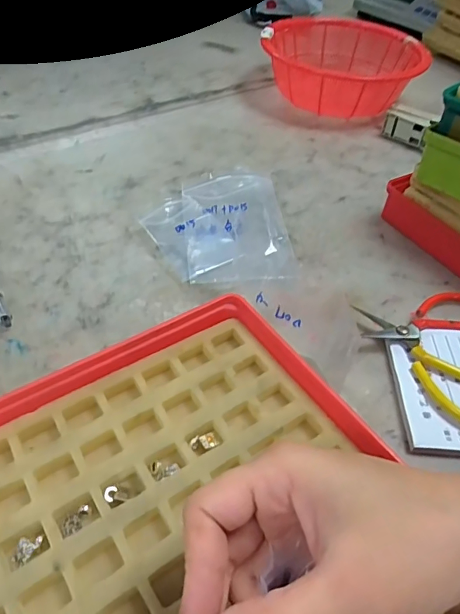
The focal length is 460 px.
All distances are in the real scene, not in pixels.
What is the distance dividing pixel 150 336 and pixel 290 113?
412mm

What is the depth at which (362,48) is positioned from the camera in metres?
0.670

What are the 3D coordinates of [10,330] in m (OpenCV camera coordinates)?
(-0.153, 0.016, 0.324)

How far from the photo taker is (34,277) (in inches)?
14.26

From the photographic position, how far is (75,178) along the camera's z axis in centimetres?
46.0

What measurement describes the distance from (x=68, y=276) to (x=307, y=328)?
7.47 inches

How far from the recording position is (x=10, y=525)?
0.218 meters

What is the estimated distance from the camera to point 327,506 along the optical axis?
0.537 feet

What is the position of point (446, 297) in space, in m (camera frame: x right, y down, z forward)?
(0.164, -0.007, 0.351)

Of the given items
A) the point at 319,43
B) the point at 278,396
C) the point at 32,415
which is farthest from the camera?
the point at 319,43

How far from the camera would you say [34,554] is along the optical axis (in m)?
0.217

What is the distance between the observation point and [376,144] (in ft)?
1.800

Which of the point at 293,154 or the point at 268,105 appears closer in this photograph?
the point at 293,154

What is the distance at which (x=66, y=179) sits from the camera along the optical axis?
45.8 centimetres

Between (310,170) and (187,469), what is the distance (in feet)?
1.197

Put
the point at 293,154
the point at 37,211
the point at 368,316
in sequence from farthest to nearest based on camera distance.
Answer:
the point at 293,154
the point at 37,211
the point at 368,316

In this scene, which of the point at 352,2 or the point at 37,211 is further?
the point at 352,2

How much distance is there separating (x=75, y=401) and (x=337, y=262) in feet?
0.797

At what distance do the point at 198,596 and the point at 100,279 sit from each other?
0.256m

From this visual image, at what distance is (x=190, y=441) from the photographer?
0.260 m

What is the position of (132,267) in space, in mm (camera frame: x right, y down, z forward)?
(-79, -32, 377)

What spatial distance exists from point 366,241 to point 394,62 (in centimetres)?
37.9

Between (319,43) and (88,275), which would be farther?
(319,43)
